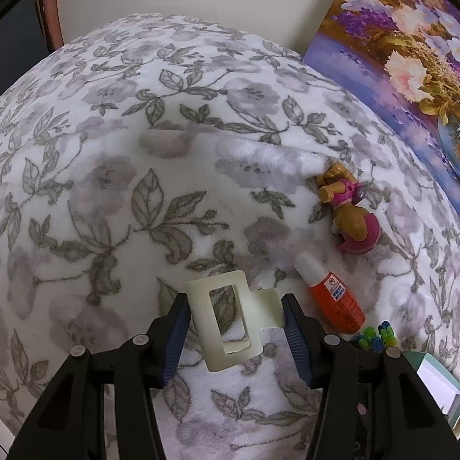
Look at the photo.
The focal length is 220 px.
Operator: Compare the depth of the cream plastic clip located at column 261, row 307 and the floral blanket located at column 156, row 155; which is closer to the camera?
Robot: the cream plastic clip
Operator: Depth reading at the white cap located at column 310, row 269? Measure in m.
Robot: roughly 0.146 metres
Operator: Is the white cap located at column 310, row 269 small enough across to fit a 0.03 metres opening? (yes/no)
Robot: yes
Operator: How far does the floral blanket located at column 156, row 155 sit from the white cap located at column 310, row 269? Measure in m.
Robot: roughly 0.151 metres
